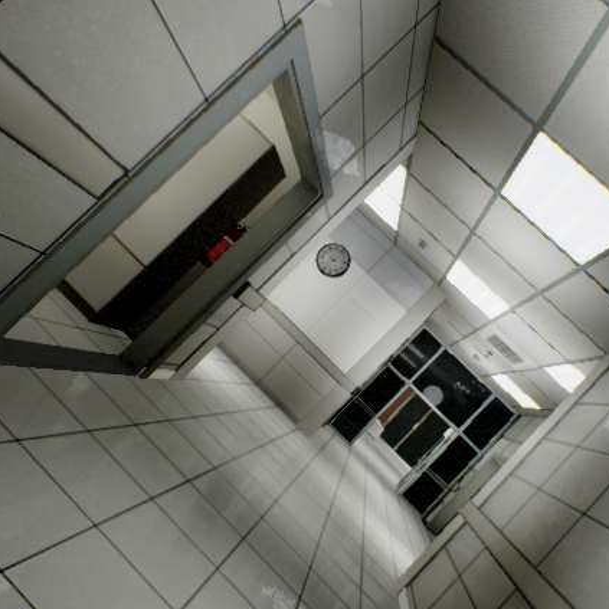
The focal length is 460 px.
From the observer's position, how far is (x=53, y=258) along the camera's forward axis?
221cm

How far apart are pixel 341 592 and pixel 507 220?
3.53 metres

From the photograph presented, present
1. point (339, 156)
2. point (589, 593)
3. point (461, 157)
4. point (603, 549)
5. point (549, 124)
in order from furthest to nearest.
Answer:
point (461, 157), point (339, 156), point (549, 124), point (603, 549), point (589, 593)

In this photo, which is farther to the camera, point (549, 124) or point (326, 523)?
point (326, 523)

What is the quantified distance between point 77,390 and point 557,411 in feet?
14.1

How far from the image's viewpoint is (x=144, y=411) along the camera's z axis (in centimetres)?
337

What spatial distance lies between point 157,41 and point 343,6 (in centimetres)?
107

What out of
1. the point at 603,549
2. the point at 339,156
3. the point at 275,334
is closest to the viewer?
the point at 603,549

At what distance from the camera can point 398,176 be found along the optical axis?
18.3ft

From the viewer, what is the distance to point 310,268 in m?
7.92

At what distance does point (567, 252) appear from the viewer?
382cm

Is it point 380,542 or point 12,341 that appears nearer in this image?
point 12,341

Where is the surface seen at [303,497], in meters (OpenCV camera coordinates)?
(0.00, 1.93, 4.47)

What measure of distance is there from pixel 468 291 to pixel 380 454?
10.2m

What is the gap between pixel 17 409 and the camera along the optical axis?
2.30 m

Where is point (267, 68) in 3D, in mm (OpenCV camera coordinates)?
(-153, -1094, 2310)

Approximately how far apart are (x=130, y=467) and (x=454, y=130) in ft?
11.5

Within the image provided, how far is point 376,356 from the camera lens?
24.4 feet

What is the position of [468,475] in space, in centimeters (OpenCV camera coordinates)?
(365, 380, 951)

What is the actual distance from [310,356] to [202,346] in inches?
135

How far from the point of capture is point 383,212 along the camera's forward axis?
6.98m

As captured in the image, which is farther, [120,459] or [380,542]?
[380,542]

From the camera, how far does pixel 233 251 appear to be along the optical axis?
388 centimetres
